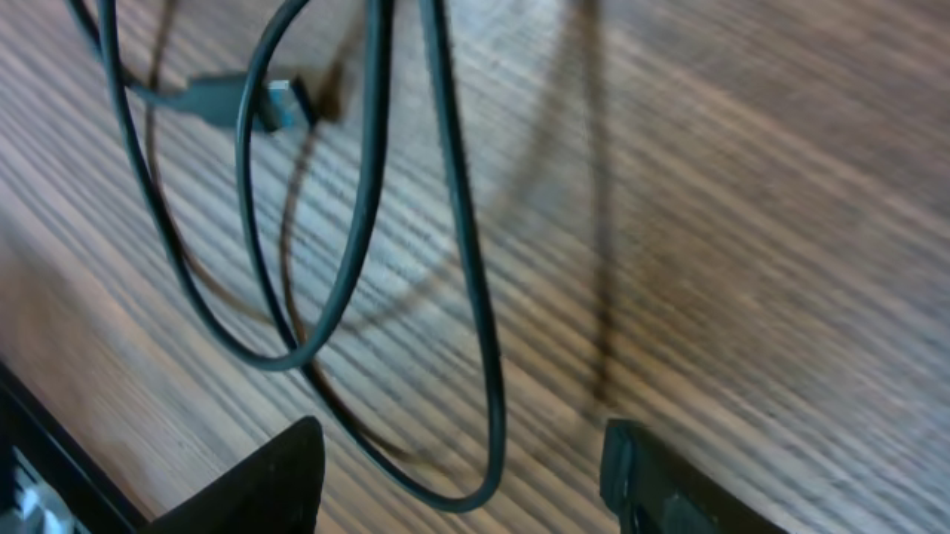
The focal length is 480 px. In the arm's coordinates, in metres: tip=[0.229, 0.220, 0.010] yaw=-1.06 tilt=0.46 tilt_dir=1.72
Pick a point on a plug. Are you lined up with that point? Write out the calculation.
Plug: at (275, 101)
Where the gripper would land: (511, 386)
Offset right in the image ≈ -0.064 m
Offset up in the image ≈ 0.067 m
Image right, in the arm's axes = (cos(yaw), sin(yaw)) = (cos(-1.06), sin(-1.06)) = (0.489, -0.872)
Image up, in the arm's axes = (-sin(yaw), cos(yaw)) = (0.872, 0.489)
Move = offset right × image right + offset up × image up = -0.064 × (0.489, -0.872) + 0.067 × (0.872, 0.489) = (0.027, 0.089) m
Goal = tip + move = (0.229, 0.220) + (0.027, 0.089) = (0.256, 0.309) m
Distance to move = √(0.027² + 0.089²) = 0.093 m
Lined up (within 0.02 m)? 0.093 ≥ 0.02, so no
